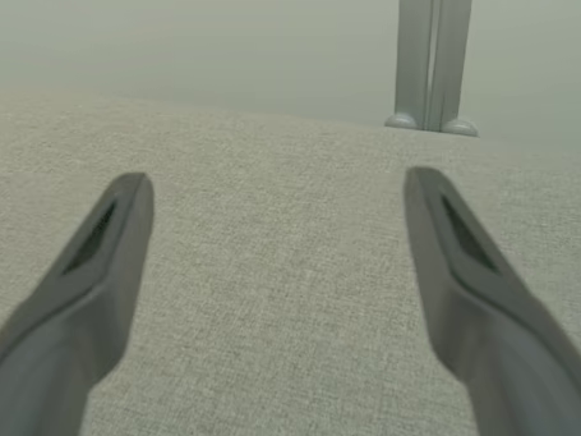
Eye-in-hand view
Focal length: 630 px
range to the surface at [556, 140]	707 mm
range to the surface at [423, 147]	430 mm
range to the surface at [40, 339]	76 mm
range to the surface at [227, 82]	807 mm
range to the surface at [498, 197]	368 mm
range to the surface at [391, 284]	303 mm
